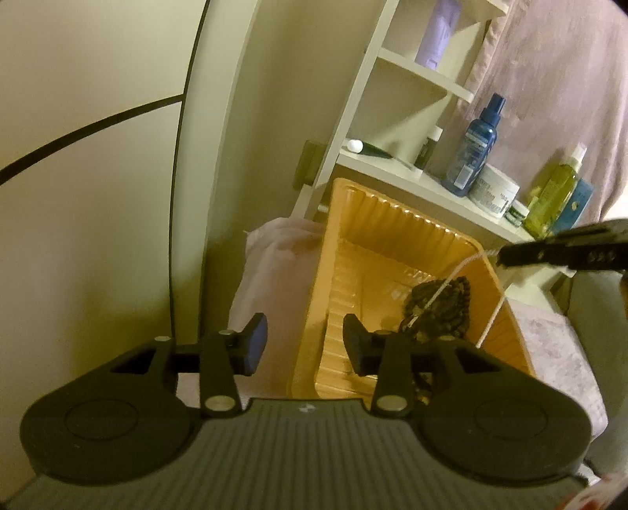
Tell me the distance from the viewpoint to the spot at pixel (376, 282). (Unit: inches) Return JSON.
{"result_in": 12.0}
what depth is the orange ribbed tray located at (397, 235) at
(Unit: inches) Return JSON.
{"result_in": 13.2}
Camera-to-green oil bottle located at (550, 195) range, in inches? Return JSON.
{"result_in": 13.0}
Estimate depth: the spot at pixel (267, 179). (Unit: inches) Return JSON.
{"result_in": 17.9}
Identify the one closer to the camera: the spot at pixel (415, 264) or the spot at pixel (454, 289). Return JSON.
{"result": "spot at pixel (454, 289)"}
What's the depth of the spot at pixel (343, 248) in this frame, in inches? Return JSON.
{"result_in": 12.9}
